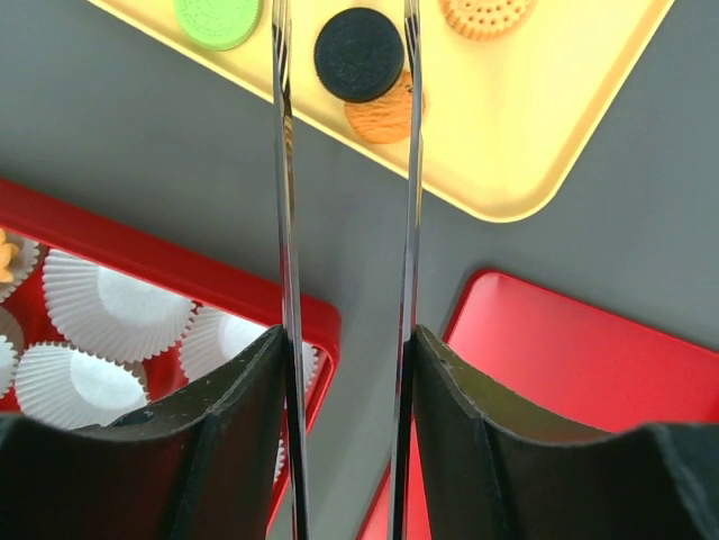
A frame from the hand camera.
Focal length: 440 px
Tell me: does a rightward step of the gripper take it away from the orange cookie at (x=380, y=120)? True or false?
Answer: false
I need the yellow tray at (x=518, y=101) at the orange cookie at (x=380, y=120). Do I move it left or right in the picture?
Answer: left
